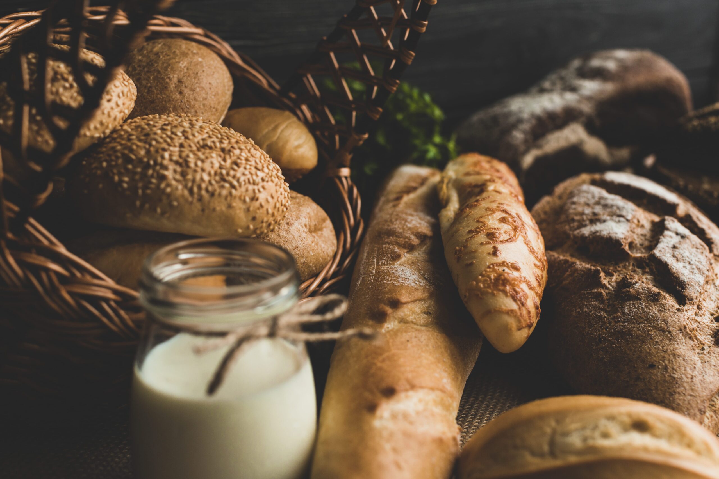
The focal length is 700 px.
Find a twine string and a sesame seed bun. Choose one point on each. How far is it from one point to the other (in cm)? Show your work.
Twine string: at (277, 330), depth ≈ 25.8 cm
Sesame seed bun: at (181, 180), depth ≈ 33.3 cm
Difference in the image plane ≈ 8.2 cm
Depth difference = 33.3 - 25.8 = 7.5 cm
Straight-line distance = √(difference in the image plane² + depth difference²) = √(8.2² + 7.5²) = 11.1 cm
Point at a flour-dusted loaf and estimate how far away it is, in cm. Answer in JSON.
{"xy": [582, 118], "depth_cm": 67.1}
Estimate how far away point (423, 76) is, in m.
0.739
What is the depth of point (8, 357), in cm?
30.9
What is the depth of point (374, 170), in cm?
54.3
